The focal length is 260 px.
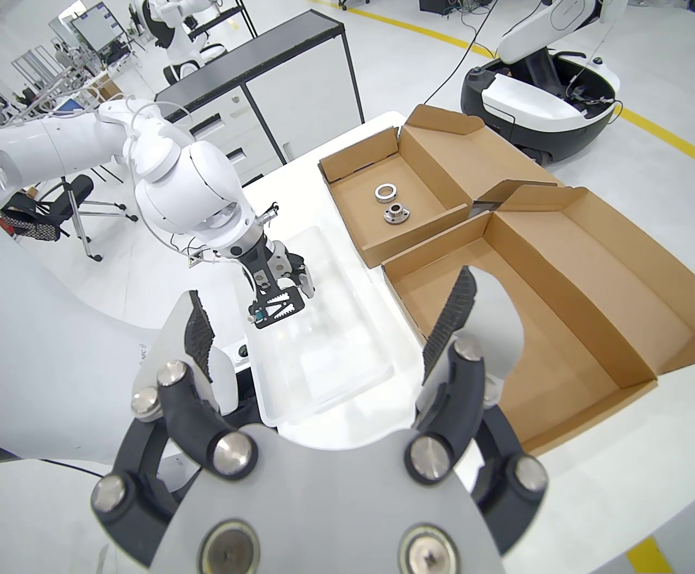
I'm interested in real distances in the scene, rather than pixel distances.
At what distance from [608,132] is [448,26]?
2.101m

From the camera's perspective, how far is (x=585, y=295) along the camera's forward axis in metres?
0.334

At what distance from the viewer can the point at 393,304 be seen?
48.1cm

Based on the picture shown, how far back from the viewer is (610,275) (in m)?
0.394

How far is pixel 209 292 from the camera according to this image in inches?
64.89

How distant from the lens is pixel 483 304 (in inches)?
3.25

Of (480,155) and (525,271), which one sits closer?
(525,271)

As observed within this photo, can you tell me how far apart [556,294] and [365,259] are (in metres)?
0.315

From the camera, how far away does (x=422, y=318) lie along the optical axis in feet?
1.473

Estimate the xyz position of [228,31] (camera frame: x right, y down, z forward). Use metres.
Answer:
(-1.589, -3.600, 3.616)

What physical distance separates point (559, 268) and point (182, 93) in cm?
127.2

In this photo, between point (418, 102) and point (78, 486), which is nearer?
point (78, 486)

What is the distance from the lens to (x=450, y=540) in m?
0.046

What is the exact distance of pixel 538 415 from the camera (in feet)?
1.103

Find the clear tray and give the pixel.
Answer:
[353, 387]

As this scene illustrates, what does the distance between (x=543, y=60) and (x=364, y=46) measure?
7.581 ft

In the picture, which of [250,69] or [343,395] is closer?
[343,395]

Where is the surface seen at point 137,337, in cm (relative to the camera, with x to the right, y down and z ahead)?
(-32.3, 9.9, 41.3)
